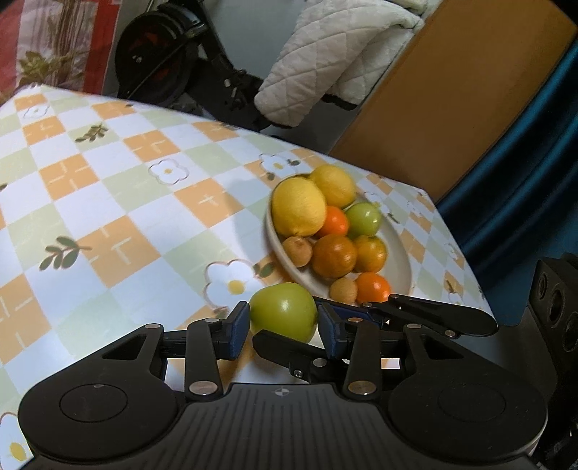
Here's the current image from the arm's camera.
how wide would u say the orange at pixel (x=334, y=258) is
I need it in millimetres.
42 mm
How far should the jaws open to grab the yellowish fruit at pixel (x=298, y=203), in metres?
0.054 m
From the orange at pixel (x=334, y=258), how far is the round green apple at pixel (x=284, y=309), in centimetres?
10.4 cm
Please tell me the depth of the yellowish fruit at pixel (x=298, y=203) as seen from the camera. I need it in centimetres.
24.8 cm
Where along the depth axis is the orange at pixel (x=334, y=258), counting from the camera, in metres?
0.249 m
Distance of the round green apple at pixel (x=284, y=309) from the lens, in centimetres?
16.0 cm
